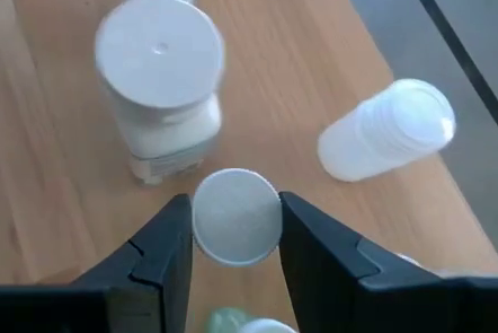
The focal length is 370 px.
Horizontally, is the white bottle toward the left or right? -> right
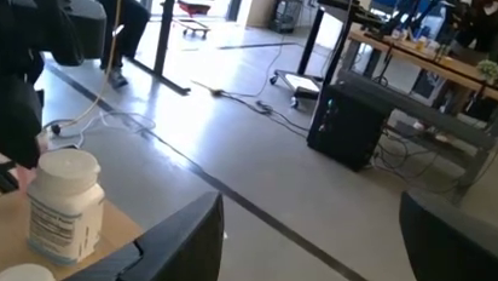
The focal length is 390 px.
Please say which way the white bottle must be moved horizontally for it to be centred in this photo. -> right
